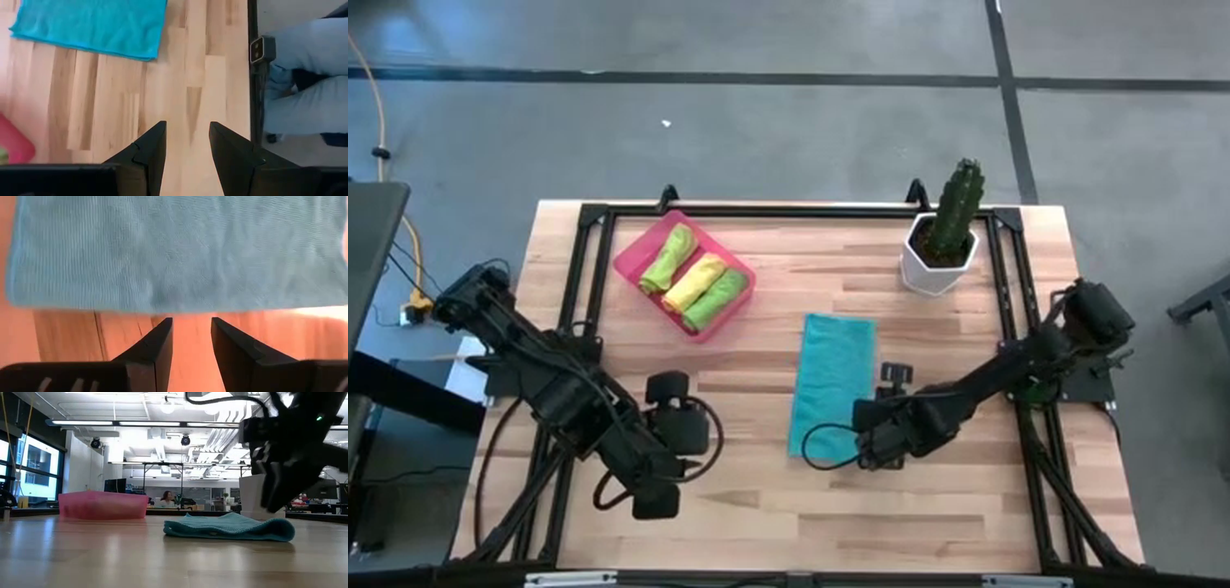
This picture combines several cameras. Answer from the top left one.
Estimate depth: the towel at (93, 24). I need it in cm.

36.2

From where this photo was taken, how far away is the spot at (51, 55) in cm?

34.8

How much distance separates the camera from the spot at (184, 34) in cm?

37.8

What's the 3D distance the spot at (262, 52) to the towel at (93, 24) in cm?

34.0

